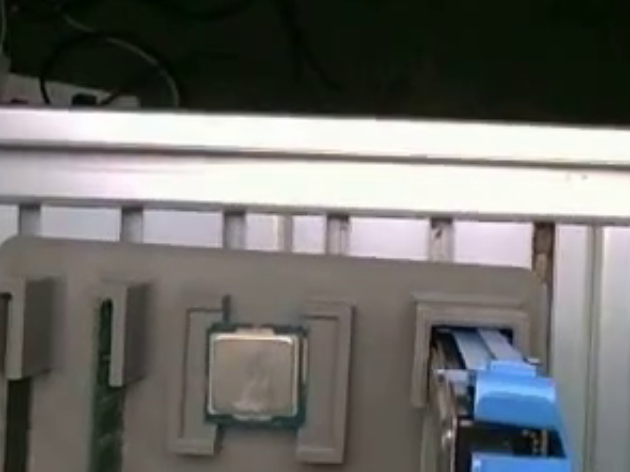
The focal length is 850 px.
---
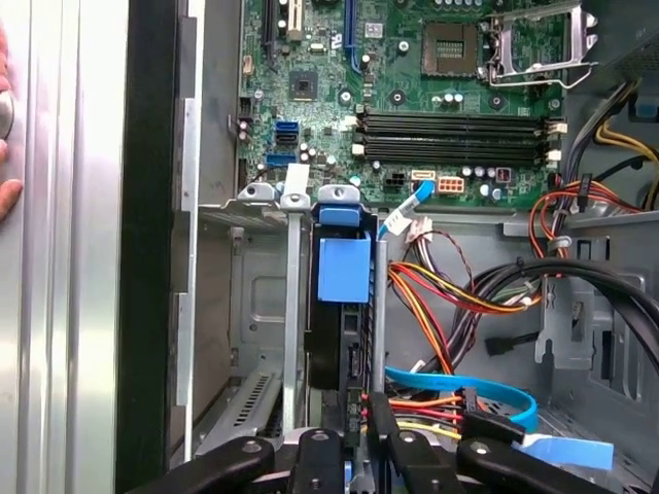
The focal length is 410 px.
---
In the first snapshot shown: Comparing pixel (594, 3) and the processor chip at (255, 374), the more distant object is pixel (594, 3).
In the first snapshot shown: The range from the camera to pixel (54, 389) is 33.6 cm.
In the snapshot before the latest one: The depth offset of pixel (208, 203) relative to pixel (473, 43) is -80.6 cm.
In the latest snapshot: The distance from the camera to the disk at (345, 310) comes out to 17.3 cm.
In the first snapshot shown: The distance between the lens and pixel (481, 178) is 32.2 cm.
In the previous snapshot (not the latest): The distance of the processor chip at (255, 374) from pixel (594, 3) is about 97.3 cm.
